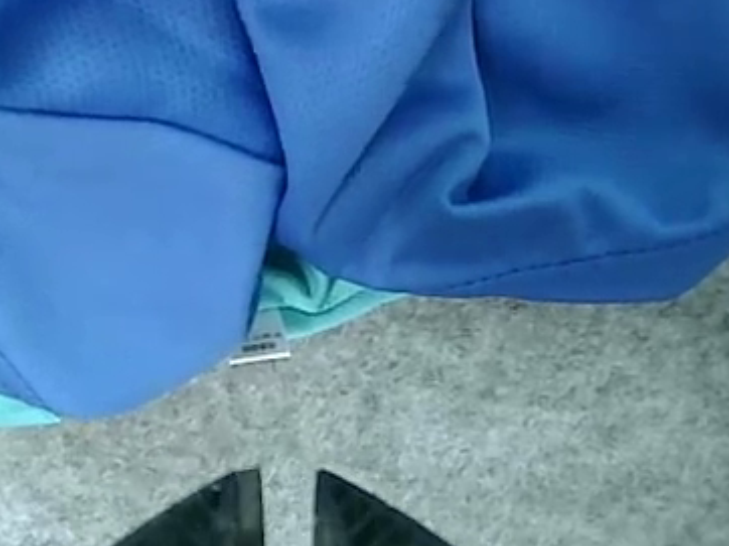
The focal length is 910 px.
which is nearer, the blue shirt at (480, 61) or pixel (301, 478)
The blue shirt at (480, 61).
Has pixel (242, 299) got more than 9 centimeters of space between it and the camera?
yes
